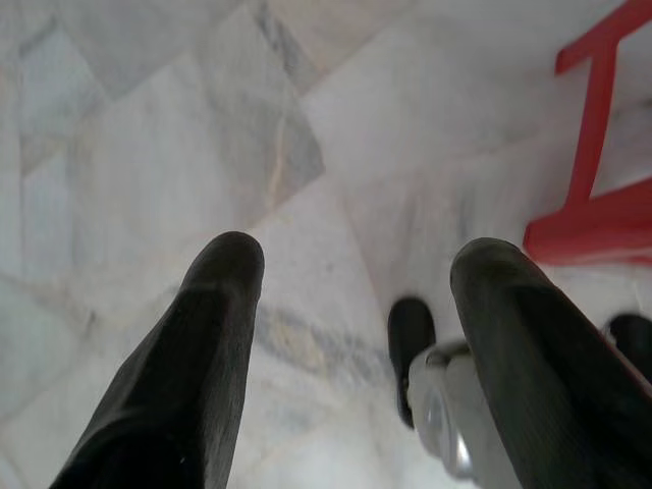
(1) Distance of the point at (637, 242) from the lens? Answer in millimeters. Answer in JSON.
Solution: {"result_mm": 405}
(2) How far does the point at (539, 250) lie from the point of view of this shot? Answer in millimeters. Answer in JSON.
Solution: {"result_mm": 590}
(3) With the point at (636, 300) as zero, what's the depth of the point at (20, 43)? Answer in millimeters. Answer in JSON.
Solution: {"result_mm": 169}
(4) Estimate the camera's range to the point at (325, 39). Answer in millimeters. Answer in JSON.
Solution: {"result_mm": 680}
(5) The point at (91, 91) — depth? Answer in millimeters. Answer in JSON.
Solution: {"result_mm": 740}
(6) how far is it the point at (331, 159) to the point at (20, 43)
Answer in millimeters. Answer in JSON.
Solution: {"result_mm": 639}
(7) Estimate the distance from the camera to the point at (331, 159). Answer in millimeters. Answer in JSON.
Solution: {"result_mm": 670}
